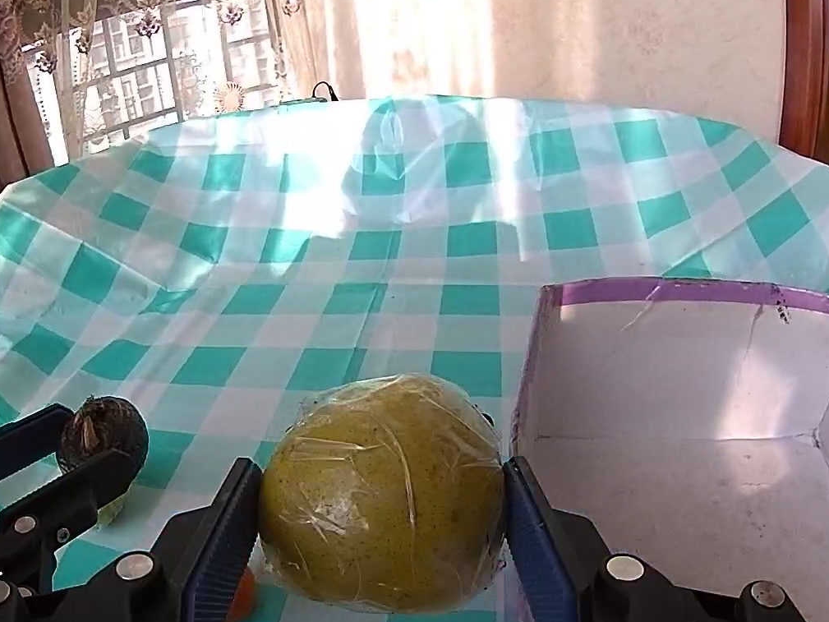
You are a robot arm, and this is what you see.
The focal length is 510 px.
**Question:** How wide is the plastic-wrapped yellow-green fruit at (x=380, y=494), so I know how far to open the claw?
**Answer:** approximately 2.1 in

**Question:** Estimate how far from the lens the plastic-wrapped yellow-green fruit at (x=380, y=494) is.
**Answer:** approximately 3.9 in

